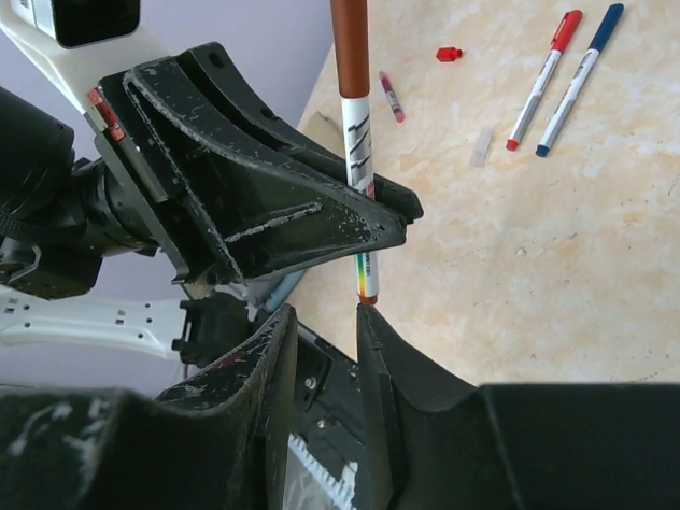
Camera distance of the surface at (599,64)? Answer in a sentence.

Looking through the camera, the surface at (599,64) is about 14.4 inches away.

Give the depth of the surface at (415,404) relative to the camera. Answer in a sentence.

The image puts the surface at (415,404) at a depth of 2.6 inches.

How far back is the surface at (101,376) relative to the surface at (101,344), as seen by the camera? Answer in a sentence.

The distance from the camera to the surface at (101,376) minus the distance to the surface at (101,344) comes out to 11.6 inches.

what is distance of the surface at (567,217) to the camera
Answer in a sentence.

The distance between the lens and the surface at (567,217) is 13.5 inches.

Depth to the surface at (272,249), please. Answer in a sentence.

The camera is separated from the surface at (272,249) by 7.6 inches.

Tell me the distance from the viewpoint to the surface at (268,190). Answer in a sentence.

The distance from the camera to the surface at (268,190) is 7.0 inches.

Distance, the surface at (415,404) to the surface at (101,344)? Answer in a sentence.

The segment joining the surface at (415,404) and the surface at (101,344) has a length of 18.5 inches.

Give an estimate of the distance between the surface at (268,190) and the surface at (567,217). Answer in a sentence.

The direct distance between the surface at (268,190) and the surface at (567,217) works out to 10.8 inches.

